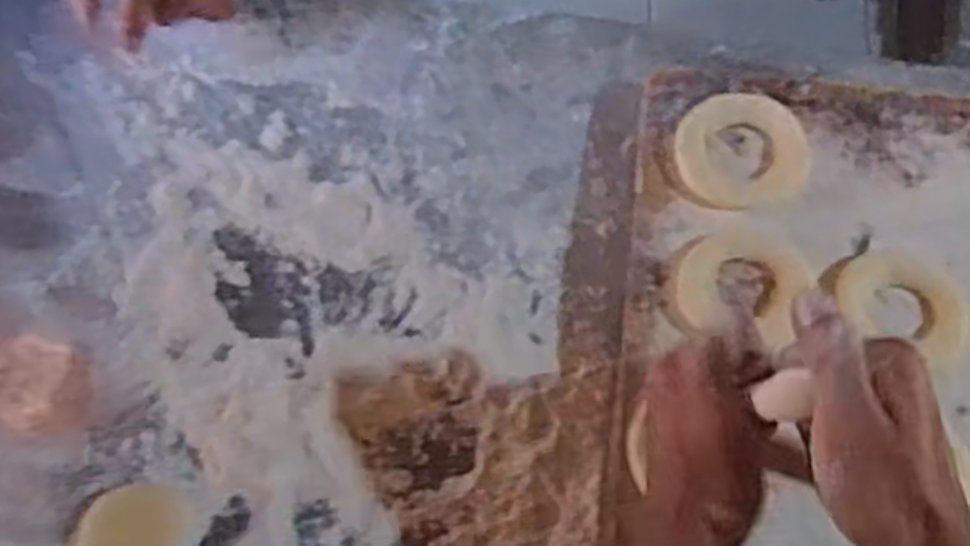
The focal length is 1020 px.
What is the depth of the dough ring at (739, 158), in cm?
61.6
